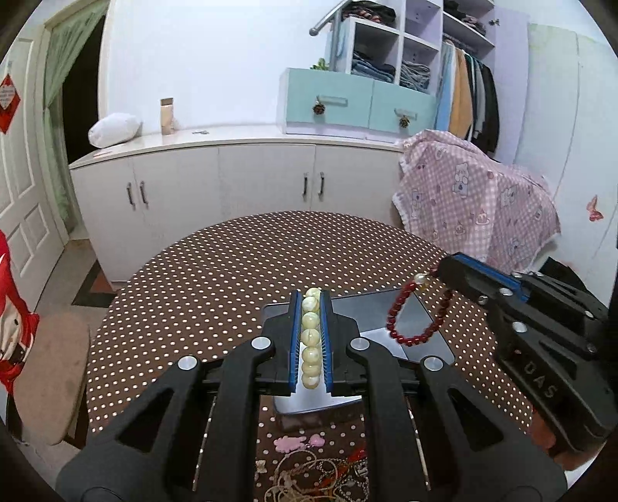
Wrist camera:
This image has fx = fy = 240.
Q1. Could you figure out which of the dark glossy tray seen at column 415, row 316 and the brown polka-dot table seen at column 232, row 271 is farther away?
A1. the brown polka-dot table

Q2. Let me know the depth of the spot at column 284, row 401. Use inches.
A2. 4.7 inches

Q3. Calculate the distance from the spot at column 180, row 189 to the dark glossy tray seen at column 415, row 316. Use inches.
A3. 36.9 inches

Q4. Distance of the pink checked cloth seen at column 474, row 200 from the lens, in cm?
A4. 68.1 centimeters

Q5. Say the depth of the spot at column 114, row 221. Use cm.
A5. 82.0 centimeters

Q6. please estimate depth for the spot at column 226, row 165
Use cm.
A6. 84.4 centimeters

